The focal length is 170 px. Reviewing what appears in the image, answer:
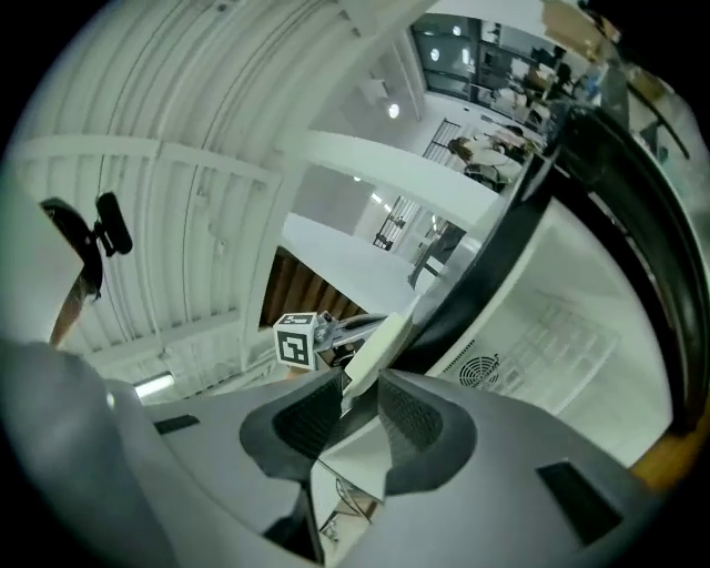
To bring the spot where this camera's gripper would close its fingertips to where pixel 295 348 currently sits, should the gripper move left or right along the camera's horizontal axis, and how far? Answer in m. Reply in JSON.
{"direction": "left", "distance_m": 0.088}

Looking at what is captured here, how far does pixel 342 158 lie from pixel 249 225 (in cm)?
132.4

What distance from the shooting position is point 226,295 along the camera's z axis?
6.511 ft

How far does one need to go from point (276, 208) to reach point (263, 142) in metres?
0.73

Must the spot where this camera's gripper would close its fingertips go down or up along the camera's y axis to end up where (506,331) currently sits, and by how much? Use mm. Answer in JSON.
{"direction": "down", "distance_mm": 36}

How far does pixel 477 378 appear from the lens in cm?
28.9

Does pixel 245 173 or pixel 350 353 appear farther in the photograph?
pixel 245 173

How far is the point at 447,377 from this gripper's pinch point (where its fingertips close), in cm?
33.9

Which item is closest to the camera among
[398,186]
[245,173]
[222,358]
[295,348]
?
[295,348]

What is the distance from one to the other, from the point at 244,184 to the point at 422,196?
1.77m

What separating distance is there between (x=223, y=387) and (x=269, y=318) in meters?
1.78

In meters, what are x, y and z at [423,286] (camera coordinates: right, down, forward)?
(0.588, 0.003, 1.453)

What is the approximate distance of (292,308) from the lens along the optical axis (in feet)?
9.23

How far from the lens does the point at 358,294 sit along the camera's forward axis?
1525 mm

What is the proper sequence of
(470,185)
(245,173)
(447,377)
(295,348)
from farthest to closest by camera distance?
(245,173) > (470,185) > (447,377) > (295,348)

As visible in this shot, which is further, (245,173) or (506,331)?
(245,173)

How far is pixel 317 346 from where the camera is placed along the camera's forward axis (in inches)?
9.47

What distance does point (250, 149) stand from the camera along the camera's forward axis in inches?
47.99

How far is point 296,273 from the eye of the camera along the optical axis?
251.2 centimetres

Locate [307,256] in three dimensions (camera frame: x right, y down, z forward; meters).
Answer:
(-0.541, -0.320, 1.741)

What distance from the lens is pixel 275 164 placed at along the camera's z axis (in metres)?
1.44

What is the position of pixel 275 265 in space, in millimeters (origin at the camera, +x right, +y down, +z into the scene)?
(-1195, -302, 2268)

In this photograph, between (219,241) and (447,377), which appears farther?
(219,241)

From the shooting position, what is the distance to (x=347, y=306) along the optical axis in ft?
10.14

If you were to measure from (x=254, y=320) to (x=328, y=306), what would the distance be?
1.25 metres

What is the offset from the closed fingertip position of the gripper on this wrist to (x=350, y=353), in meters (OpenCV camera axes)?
(-0.006, 0.051, 0.144)

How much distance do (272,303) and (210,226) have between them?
4.770ft
